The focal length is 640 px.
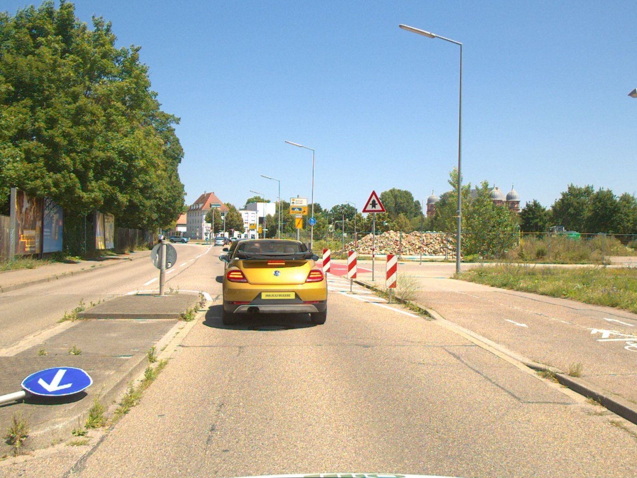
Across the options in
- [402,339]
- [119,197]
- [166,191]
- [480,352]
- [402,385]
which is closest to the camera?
[402,385]

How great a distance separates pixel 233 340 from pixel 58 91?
24726 millimetres

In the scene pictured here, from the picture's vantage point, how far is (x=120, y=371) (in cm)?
672

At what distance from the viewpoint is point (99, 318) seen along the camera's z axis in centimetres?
1157

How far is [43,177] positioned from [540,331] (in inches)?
922

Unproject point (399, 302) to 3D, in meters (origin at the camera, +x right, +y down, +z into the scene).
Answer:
(1.92, 1.42, 15.14)

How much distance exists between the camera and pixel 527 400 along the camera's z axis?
610cm

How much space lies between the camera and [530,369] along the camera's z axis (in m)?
7.57

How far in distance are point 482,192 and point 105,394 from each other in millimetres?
43442

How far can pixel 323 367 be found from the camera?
7502 mm

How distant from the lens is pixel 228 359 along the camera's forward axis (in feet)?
26.6

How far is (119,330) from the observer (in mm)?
10457

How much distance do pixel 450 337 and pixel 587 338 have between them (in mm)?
1940

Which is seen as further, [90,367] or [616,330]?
[616,330]

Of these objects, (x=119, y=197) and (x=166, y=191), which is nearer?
(x=119, y=197)

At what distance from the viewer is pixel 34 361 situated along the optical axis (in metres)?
7.32

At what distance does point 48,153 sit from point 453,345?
25.7 m

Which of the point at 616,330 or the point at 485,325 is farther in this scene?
the point at 485,325

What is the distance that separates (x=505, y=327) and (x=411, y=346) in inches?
91.6

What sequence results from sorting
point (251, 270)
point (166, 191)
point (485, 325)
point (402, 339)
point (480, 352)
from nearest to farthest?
point (480, 352) → point (402, 339) → point (251, 270) → point (485, 325) → point (166, 191)

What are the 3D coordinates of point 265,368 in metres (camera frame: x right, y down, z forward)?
(-0.61, 1.41, 7.38)

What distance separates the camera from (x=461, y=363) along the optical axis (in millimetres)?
7820

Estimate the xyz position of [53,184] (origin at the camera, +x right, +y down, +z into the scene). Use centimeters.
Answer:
(-1151, -226, 2799)
